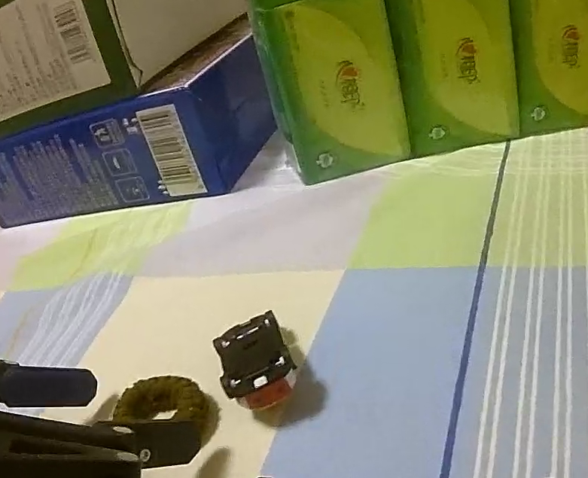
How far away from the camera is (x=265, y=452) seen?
0.227m

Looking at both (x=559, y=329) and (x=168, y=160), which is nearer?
(x=559, y=329)

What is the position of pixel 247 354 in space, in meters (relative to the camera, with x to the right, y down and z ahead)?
(-0.022, 0.051, 0.251)

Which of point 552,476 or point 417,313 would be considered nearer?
point 552,476

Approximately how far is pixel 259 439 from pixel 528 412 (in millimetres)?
115

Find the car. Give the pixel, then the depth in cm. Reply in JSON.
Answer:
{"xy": [258, 367], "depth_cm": 23.6}

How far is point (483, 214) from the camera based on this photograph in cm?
32.3

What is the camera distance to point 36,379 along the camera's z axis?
0.781ft

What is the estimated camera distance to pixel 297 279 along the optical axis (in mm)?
317

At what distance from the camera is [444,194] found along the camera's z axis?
349mm

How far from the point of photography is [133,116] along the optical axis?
0.406 meters

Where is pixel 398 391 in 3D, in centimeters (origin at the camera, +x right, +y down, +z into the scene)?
(4.5, 6.5, 23.3)

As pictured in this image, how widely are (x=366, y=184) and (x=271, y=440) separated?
0.204 metres

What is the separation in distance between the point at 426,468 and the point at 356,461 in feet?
0.095

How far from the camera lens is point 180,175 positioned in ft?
1.396

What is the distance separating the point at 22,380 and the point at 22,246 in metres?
0.282

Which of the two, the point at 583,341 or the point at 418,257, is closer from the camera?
the point at 583,341

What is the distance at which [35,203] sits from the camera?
0.493 m
